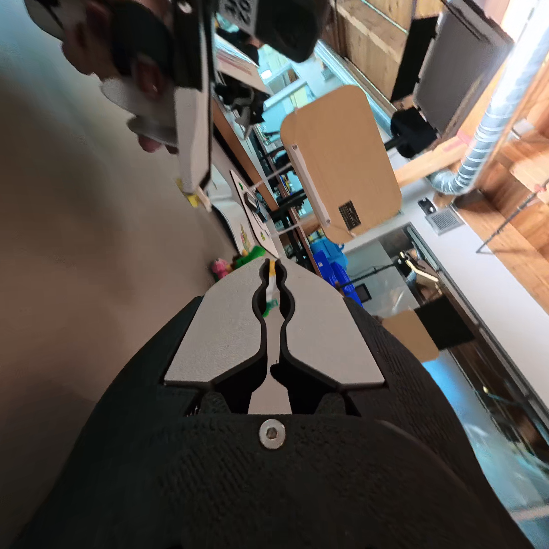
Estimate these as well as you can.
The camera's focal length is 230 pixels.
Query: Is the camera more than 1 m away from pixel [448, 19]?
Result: Nope.
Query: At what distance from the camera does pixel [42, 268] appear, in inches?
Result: 4.1 in.
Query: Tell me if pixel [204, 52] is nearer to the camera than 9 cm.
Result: Nope.
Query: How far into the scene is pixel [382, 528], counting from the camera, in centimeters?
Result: 3.8 cm.
